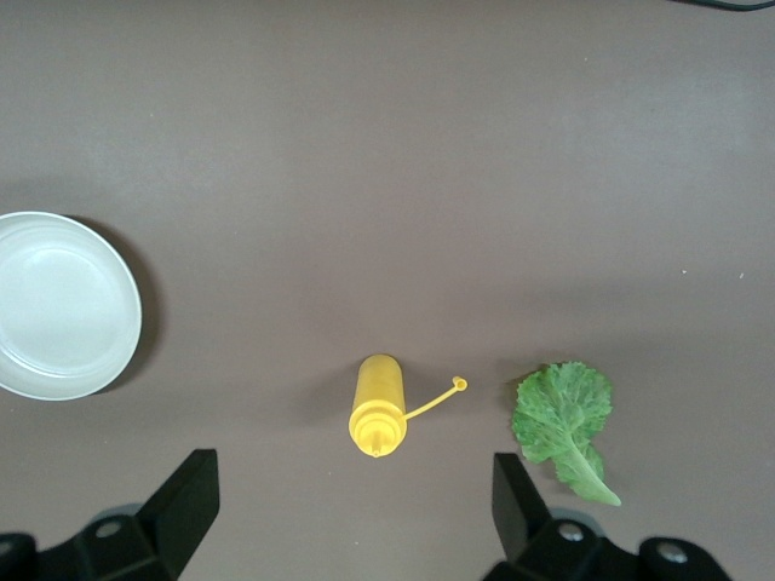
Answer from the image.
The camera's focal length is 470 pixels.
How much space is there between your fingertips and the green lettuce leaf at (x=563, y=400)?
about 40.5 cm
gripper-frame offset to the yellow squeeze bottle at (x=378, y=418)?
right: 0.3 cm, then down: 6.5 cm, then forward: 20.5 cm
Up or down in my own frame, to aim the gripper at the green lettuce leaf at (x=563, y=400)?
down
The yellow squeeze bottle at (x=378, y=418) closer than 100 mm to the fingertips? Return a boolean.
false
